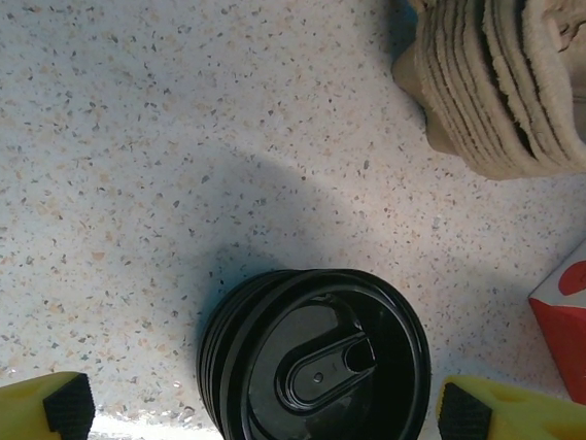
The red carton at 557,301 has a depth from the camera of 10.7 inches.
The gap from the gripper tips to the black lid at 314,361 is around 3.1 inches.
With respect to the fingers, the red carton at 557,301 is located on the right.
